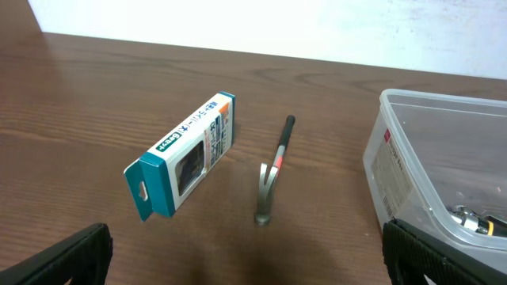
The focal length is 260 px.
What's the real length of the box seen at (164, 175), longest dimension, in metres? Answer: ~0.142 metres
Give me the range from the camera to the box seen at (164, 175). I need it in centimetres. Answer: ~22.4 centimetres
